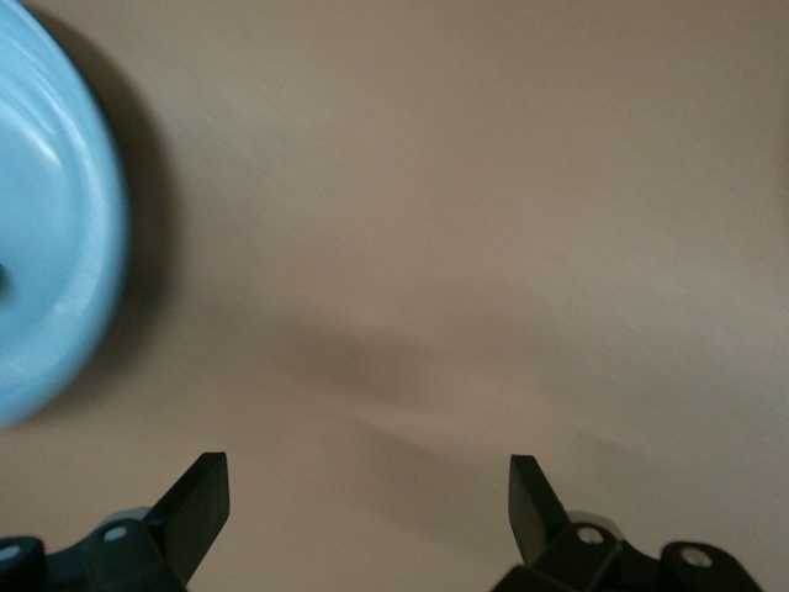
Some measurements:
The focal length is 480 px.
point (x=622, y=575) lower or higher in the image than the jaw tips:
lower
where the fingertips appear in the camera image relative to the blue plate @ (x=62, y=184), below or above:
below
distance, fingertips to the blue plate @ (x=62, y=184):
18.0 cm
